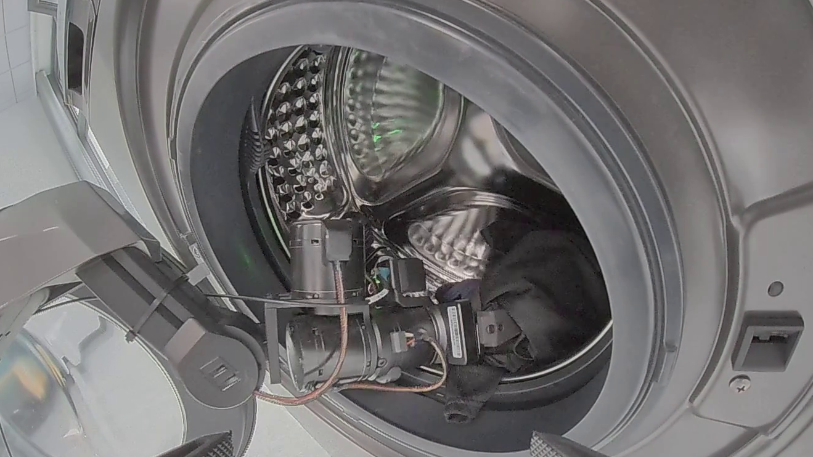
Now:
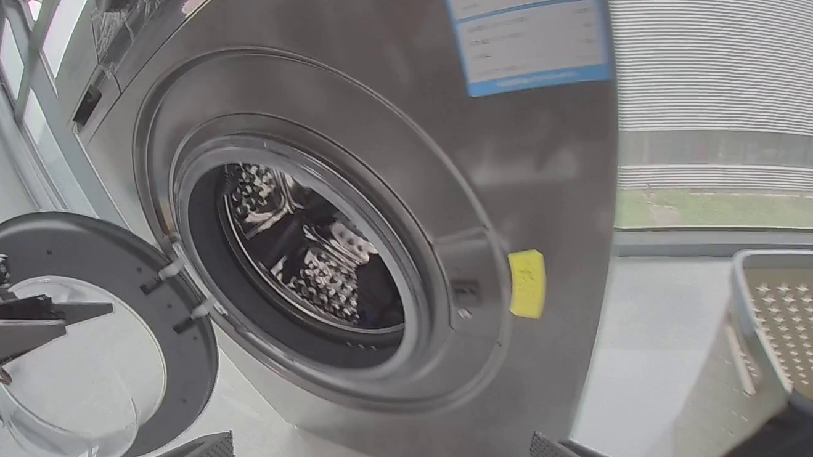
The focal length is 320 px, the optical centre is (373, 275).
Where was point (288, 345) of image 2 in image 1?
[350, 396]
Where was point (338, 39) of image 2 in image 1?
out of view
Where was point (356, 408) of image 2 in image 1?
out of view
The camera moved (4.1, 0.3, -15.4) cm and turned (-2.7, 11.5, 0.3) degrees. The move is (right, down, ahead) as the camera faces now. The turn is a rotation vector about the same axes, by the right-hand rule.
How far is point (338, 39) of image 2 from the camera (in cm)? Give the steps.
In image 1: out of view, so can't triangulate
Depth ≈ 14.9 cm
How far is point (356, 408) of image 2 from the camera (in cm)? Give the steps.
In image 1: out of view, so can't triangulate
Depth ≈ 45.7 cm
